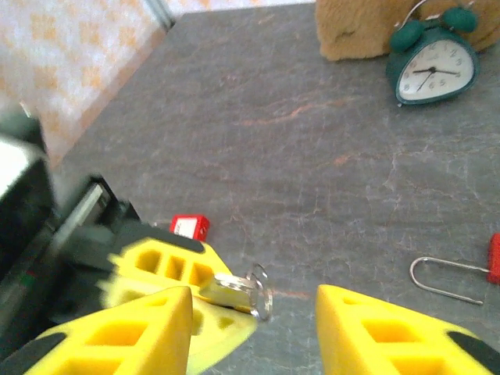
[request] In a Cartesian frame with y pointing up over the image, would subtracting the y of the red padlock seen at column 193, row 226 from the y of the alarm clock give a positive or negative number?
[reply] Positive.
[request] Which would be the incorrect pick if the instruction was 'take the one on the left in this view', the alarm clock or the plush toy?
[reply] The alarm clock.
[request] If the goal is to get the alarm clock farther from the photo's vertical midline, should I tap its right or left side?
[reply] Left.
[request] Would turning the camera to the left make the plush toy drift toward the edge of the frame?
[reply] Yes.
